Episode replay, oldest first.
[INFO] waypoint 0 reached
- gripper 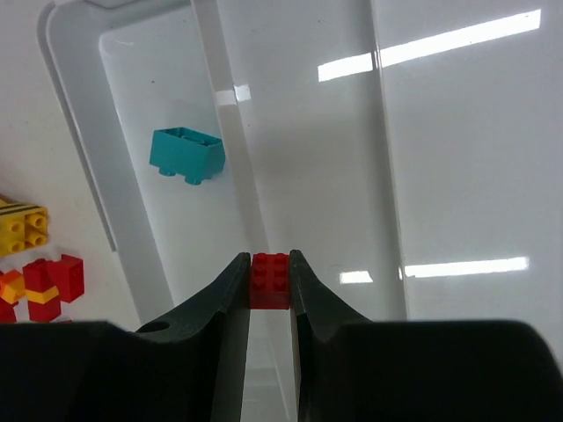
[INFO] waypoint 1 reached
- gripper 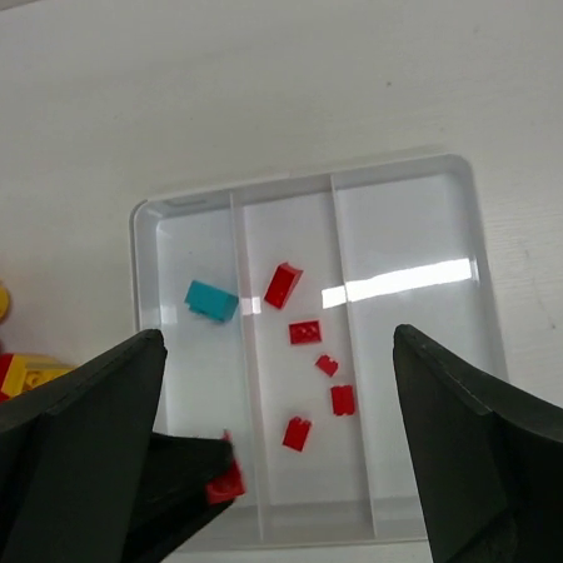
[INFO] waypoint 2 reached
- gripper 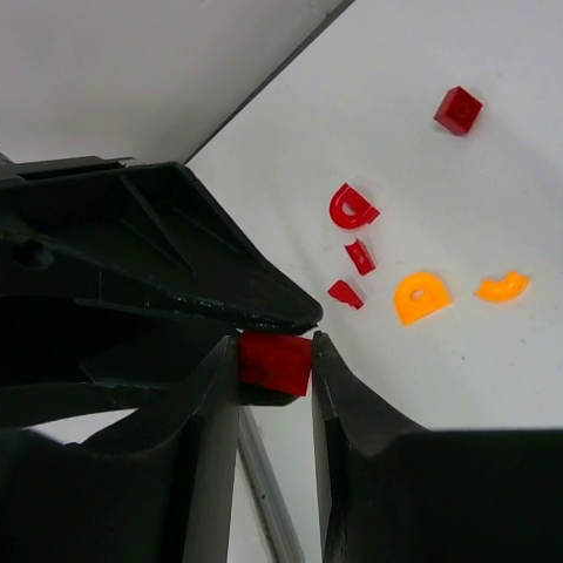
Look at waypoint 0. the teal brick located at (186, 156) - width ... 42mm.
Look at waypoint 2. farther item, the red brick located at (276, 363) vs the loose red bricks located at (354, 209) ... The loose red bricks.
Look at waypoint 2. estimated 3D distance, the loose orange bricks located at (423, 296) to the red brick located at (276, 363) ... 304mm.
